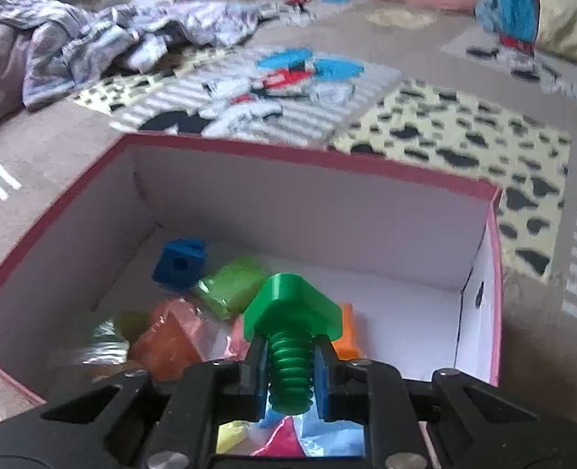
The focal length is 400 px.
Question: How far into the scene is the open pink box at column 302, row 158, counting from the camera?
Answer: 252 millimetres

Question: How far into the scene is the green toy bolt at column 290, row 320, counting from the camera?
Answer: 124 millimetres

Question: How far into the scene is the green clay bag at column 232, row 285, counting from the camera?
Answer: 279 millimetres

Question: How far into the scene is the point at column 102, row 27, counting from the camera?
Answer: 669 millimetres

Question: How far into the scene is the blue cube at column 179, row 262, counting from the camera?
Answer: 295 millimetres

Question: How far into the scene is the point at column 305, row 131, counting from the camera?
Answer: 455 millimetres

